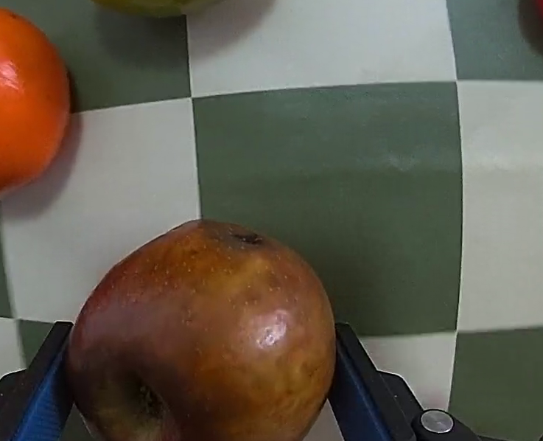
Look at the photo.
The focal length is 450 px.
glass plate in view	NO.
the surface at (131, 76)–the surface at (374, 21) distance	7 cm.
